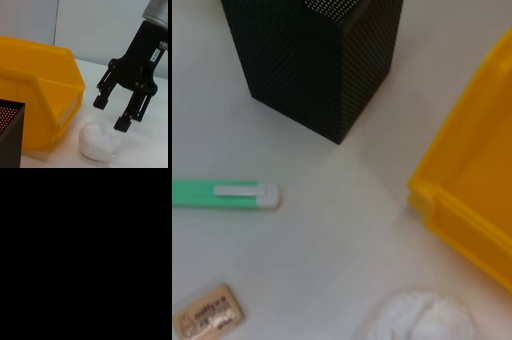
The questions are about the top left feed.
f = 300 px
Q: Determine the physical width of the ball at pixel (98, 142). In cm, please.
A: 5.5 centimetres
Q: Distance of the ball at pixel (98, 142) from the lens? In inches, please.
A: 16.5 inches
